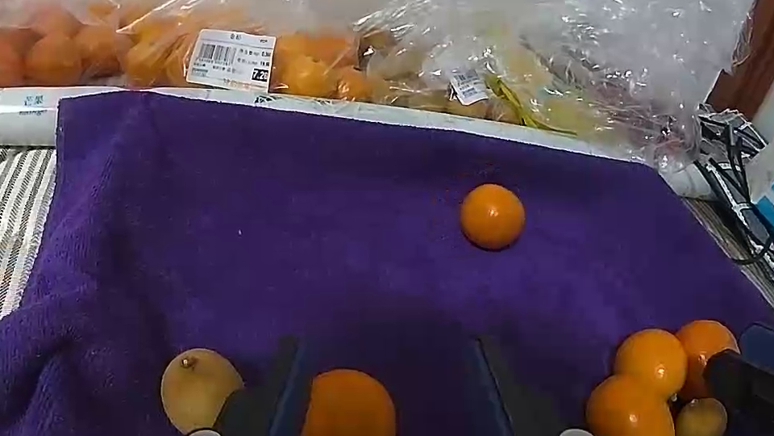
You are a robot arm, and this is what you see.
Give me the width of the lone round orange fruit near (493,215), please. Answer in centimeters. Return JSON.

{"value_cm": 3}

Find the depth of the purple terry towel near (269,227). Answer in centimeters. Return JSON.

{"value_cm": 21}

